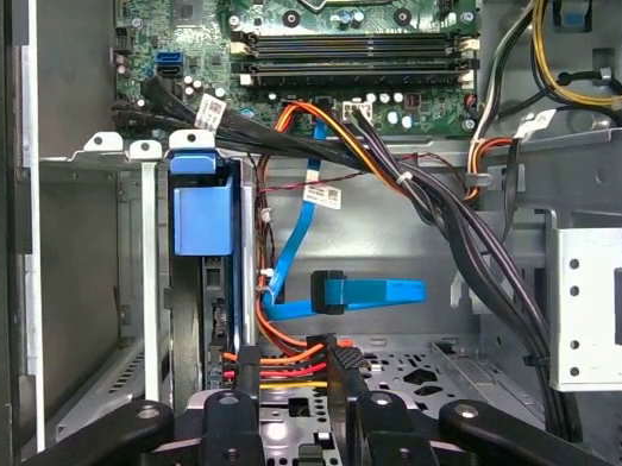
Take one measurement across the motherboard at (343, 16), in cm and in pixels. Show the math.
Real size: about 24.4 cm
Endpoints: (117, 16), (476, 16)
Size in the image = 476 - 117 = 359 px
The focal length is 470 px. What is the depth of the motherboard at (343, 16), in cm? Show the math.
Distance from the camera = focal length * real size / size in the image = 470 * 24.4 / 359 = 31.9 cm
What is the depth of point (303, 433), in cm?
22.2
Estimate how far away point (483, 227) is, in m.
0.242
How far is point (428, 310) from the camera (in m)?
0.337
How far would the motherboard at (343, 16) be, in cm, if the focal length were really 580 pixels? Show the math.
Distance from the camera = focal length * real size / size in the image = 580 * 24.4 / 359 = 39.4 cm
